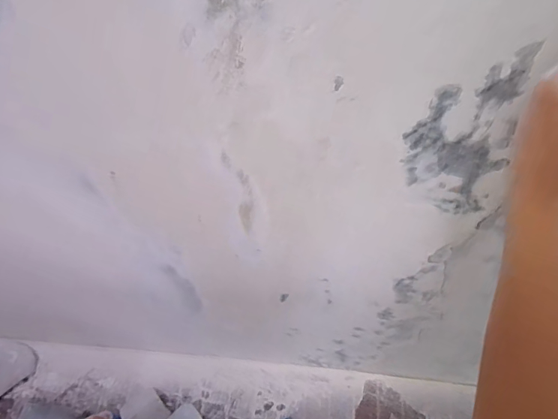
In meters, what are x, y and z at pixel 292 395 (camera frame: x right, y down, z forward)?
(0.022, 0.300, 0.673)

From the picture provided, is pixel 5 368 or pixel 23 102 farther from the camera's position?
pixel 5 368

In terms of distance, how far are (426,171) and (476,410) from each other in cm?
17.4

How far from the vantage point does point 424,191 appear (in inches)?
13.66

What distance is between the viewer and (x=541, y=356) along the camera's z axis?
25.5 centimetres

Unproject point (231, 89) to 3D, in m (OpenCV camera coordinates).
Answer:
(-0.031, -0.077, 0.294)

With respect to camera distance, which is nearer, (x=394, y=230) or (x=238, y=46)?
(x=238, y=46)

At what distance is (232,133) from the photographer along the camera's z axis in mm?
324

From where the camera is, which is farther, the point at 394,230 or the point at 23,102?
the point at 394,230

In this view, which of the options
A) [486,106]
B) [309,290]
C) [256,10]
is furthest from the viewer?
[309,290]

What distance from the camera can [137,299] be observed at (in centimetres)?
56.3

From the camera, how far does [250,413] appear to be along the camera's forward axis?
65.7cm

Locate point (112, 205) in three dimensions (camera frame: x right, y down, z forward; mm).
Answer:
(-151, -2, 398)

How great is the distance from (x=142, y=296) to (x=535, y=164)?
18.33 inches

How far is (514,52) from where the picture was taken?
9.89 inches

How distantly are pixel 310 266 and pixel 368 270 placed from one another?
61 mm

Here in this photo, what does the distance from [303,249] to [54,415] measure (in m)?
0.499

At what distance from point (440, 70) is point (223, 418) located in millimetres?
591

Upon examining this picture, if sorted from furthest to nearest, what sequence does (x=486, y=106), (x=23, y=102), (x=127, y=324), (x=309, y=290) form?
(x=127, y=324) → (x=309, y=290) → (x=23, y=102) → (x=486, y=106)

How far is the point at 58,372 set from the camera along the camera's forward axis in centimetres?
68.2

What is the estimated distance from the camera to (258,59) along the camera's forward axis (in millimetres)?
275

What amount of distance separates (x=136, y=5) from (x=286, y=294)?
34.5cm

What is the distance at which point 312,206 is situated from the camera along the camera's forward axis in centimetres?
37.8
